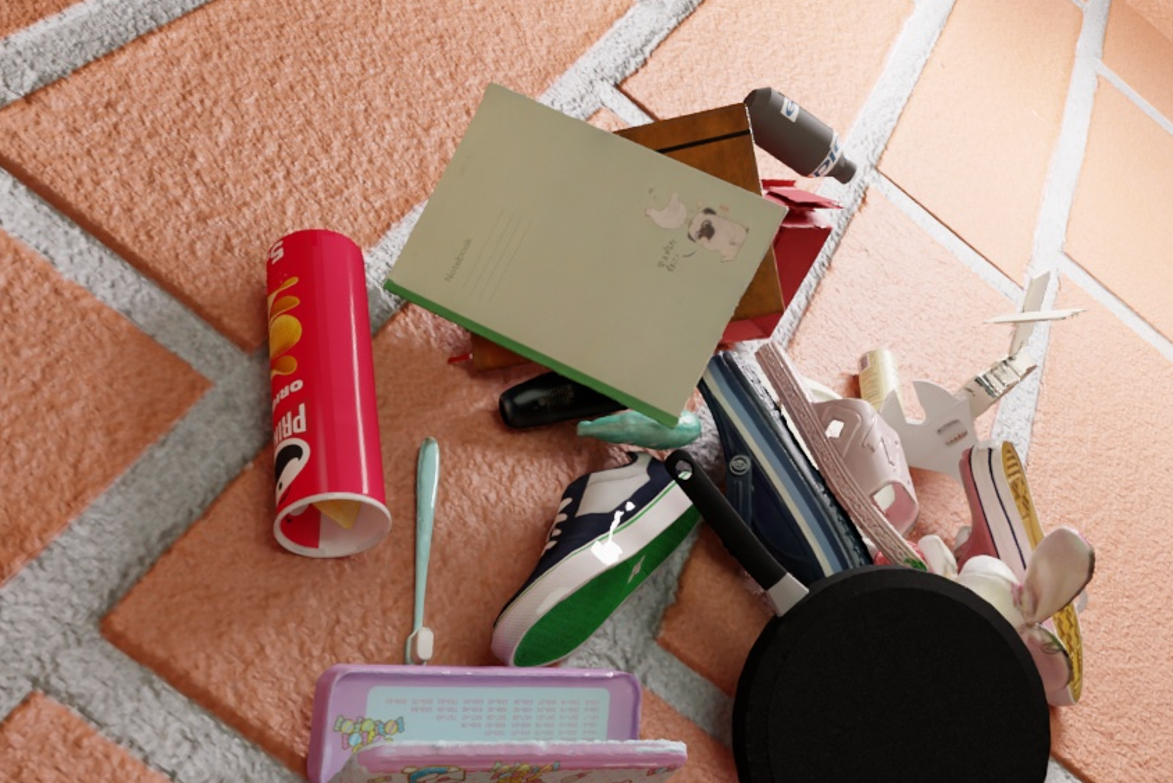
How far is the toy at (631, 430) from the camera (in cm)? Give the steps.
Edge pixels: (576, 429), (701, 431)
Real span parallel to the image plane: about 9.4 cm
Span in the image = sqrt((701 - 576)^2 + (431 - 429)^2) = 125 px
Focal length: about 1280 px
Distance = focal length * real span / span in the image = 1280 * 9.4 / 125 = 96.3 cm
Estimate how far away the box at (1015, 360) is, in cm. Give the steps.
Edge pixels: (939, 438), (1080, 310)
Real span parallel to the image plane: about 18.2 cm
Span in the image = sqrt((1080 - 939)^2 + (438 - 310)^2) = 190 px
Distance = focal length * real span / span in the image = 1280 * 18.2 / 190 = 122.6 cm
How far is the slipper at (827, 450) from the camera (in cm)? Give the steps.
Edge pixels: (757, 349), (905, 566)
Real span parallel to the image plane: about 20.9 cm
Span in the image = sqrt((905 - 757)^2 + (566 - 349)^2) = 263 px
Distance = focal length * real span / span in the image = 1280 * 20.9 / 263 = 101.7 cm
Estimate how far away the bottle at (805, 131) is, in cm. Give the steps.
Edge pixels: (743, 101), (854, 176)
Real span parallel to the image plane: about 11.1 cm
Span in the image = sqrt((854 - 743)^2 + (176 - 101)^2) = 134 px
Distance = focal length * real span / span in the image = 1280 * 11.1 / 134 = 106.0 cm
